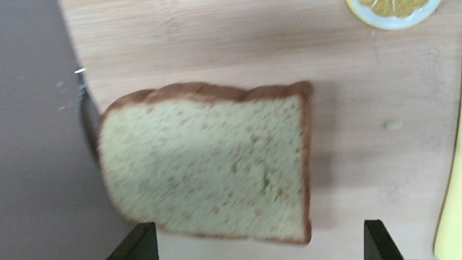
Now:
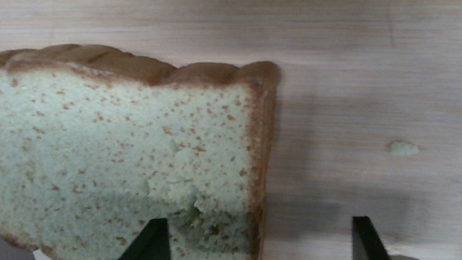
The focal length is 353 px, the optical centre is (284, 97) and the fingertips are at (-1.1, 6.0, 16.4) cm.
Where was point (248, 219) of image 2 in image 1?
[301, 182]
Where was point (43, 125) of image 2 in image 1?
[166, 135]
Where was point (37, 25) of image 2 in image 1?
[155, 73]
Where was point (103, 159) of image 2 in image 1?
[205, 154]
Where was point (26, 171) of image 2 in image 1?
[152, 169]
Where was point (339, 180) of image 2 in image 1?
[355, 151]
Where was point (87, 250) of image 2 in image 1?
[190, 222]
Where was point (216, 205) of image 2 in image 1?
[280, 175]
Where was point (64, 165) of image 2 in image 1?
[179, 162]
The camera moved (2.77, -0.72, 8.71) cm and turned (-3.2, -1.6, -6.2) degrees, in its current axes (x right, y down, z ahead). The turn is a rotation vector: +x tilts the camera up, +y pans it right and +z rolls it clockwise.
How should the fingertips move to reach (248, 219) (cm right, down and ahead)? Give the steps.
Same point in image 1: (301, 182)
Lens distortion: small
With the camera's turn undone = (301, 182) rotated by (3.2, 1.6, 6.2) degrees = (302, 163)
Disparity in y = 163 - 219 = -56 px
Pixels from centre = 163 - 97 = 66 px
Depth = (focal length * move down - pixels from centre * move ahead) / disparity = (353 * (-0.72) - 66 * 8.71) / (-56) = (-254.16 - 574.86) / (-56) = -829.02 / (-56) = 14.8 cm
Right of the camera = (x - centre x) * depth / focal length = (248 - 284) * 14.8 / 353 = -1.5 cm
Down from the camera = (y - centre y) * depth / focal length = (219 - 97) * 14.8 / 353 = 5.1 cm
Offset = (right, down, depth) - fingertips = (-1.5, 5.1, 14.8) - (-1.1, 6.0, 16.4) = (-0.4, -0.9, -1.6) cm
Between the fingers? maybe
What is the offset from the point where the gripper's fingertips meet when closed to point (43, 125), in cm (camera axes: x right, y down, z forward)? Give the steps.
Same point in image 1: (166, 135)
Lens distortion: small
With the camera's turn undone = (166, 135) rotated by (3.2, 1.6, 6.2) degrees = (175, 103)
Disparity in x = 175 - 43 = 132 px
Pixels from centre = 175 - 284 = -109 px
Depth = (focal length * move right - pixels from centre * move ahead) / disparity = (353 * 2.77 - (-109) * 8.71) / 132 = (977.81 - (-949.39)) / 132 = 1927.2 / 132 = 14.6 cm
Right of the camera = (x - centre x) * depth / focal length = (43 - 284) * 14.6 / 353 = -10.0 cm
Down from the camera = (y - centre y) * depth / focal length = (125 - 97) * 14.6 / 353 = 1.2 cm
Offset = (right, down, depth) - fingertips = (-10.0, 1.2, 14.6) - (-1.1, 6.0, 16.4) = (-8.9, -4.8, -1.8) cm
Between the fingers? no
